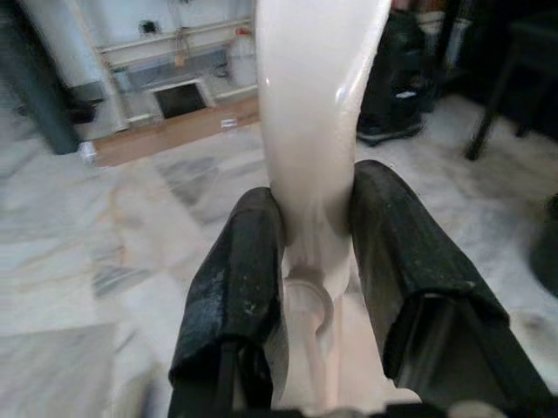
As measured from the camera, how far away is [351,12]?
67 millimetres

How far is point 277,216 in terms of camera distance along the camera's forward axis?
8.3 cm

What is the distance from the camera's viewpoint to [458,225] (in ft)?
3.24

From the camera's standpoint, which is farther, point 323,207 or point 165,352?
point 165,352

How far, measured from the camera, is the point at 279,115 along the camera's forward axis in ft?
0.25

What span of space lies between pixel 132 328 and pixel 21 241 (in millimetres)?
489

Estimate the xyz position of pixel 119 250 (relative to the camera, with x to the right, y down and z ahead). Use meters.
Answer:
(-0.451, 0.127, 1.001)

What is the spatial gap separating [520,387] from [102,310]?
970mm

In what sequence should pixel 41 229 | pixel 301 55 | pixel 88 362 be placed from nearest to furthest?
pixel 301 55
pixel 88 362
pixel 41 229

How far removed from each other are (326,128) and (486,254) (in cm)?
100.7

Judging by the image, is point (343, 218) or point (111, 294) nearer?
point (343, 218)

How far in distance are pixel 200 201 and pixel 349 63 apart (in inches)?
42.52

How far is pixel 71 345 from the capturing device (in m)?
0.83

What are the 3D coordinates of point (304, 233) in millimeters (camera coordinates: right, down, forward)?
(6, 7, 91)

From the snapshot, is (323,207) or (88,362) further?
(88,362)

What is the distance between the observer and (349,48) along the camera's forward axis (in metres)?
0.07

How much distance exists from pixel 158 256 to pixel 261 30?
984 millimetres

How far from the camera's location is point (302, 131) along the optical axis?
0.246 ft

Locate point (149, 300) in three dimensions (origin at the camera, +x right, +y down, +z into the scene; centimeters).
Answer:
(-32.7, 23.8, 89.3)

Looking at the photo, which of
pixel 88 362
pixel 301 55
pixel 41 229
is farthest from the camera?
pixel 41 229

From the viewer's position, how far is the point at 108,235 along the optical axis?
103.9 centimetres

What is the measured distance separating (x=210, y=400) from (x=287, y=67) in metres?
0.08

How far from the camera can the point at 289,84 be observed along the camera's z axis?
0.236ft
